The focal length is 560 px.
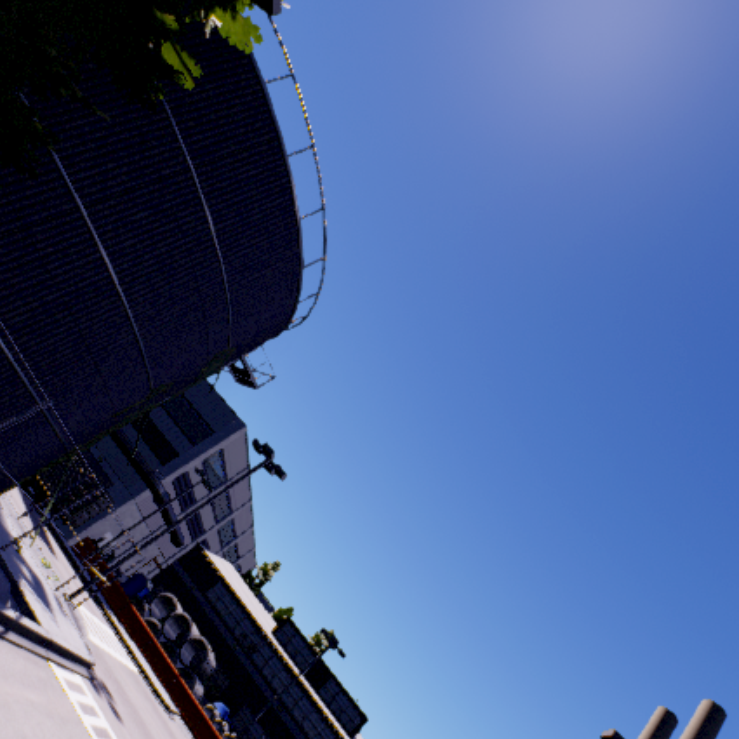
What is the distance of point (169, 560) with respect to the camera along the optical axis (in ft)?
180

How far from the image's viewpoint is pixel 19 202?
43.2 ft

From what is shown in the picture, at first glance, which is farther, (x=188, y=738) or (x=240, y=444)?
(x=240, y=444)

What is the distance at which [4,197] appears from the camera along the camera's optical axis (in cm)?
1296

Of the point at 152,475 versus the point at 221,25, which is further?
the point at 152,475

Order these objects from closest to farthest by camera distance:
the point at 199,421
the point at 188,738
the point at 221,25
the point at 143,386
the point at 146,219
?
the point at 221,25
the point at 146,219
the point at 143,386
the point at 188,738
the point at 199,421

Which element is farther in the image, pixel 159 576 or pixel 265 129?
pixel 159 576

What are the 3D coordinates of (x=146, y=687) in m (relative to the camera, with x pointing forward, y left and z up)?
(30.31, 12.15, -17.22)

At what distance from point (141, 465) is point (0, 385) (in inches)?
1154

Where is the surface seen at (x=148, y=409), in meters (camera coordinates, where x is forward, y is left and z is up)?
(21.12, 8.39, -1.48)

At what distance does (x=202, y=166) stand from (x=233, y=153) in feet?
3.42

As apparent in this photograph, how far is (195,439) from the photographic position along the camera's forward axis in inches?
1792

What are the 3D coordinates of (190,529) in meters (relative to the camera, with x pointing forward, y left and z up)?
(53.77, 17.38, -15.32)

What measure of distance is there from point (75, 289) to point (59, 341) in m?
1.51

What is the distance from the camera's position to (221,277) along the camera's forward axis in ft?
57.7

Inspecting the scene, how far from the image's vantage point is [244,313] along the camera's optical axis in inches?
769

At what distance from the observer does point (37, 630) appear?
13544 mm

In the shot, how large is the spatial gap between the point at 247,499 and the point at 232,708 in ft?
67.0

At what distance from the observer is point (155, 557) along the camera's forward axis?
5199 centimetres

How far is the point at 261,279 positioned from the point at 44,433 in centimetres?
813

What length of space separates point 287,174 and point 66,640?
15.3 metres

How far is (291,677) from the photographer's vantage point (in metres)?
44.9

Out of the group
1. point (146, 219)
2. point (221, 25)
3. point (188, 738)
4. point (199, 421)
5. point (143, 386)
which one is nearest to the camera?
point (221, 25)
